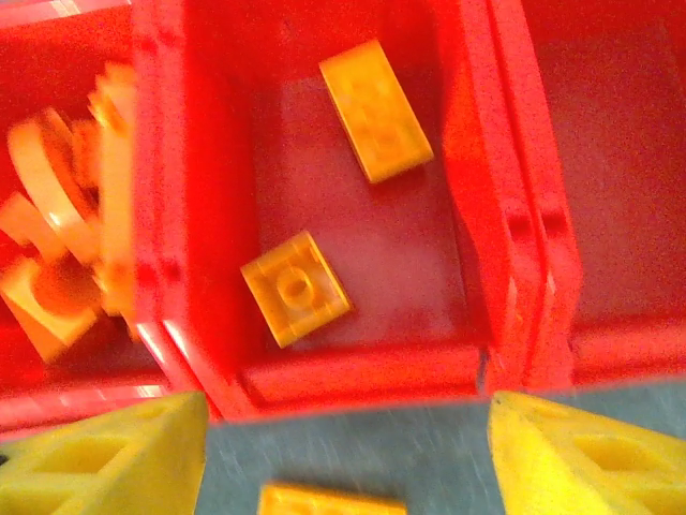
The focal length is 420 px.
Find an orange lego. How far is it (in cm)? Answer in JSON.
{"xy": [23, 222], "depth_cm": 19.2}
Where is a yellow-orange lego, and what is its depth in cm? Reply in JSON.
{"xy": [280, 499], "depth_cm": 18.4}
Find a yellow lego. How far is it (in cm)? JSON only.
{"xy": [387, 136], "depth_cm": 19.4}
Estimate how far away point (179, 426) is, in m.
0.08
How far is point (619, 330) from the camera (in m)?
0.15
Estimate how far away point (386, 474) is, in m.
0.19
